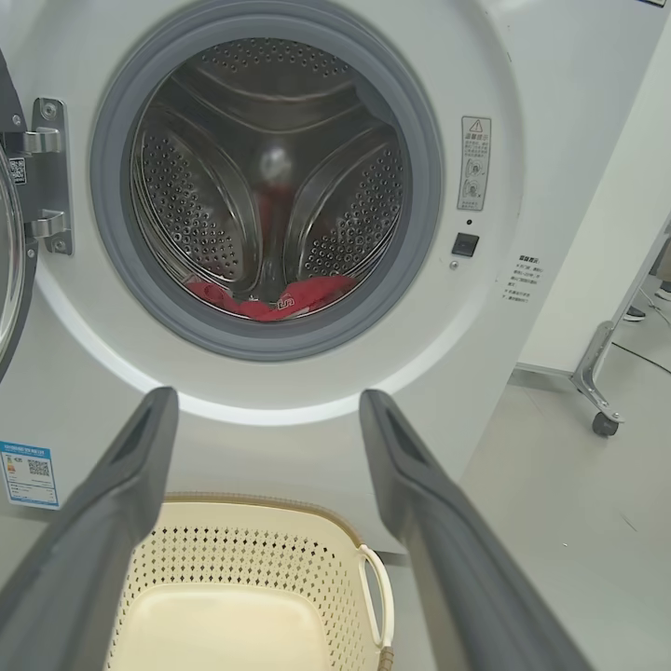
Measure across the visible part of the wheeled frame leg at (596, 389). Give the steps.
Physical span ≈ 24.2 cm
Opposite edges: (591, 339), (601, 435)
Span in pixels = √((601 − 591)² + (435 − 339)²) = 97 px
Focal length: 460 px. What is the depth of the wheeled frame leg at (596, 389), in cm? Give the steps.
Depth = focal length × physical span / span in pixels = 460 × 24.2 / 97 = 114.8 cm
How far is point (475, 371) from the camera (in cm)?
48.2
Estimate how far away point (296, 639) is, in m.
0.53
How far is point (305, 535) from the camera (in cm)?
54.2
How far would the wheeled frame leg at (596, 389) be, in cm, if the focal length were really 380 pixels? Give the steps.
Depth = focal length × physical span / span in pixels = 380 × 24.2 / 97 = 94.8 cm
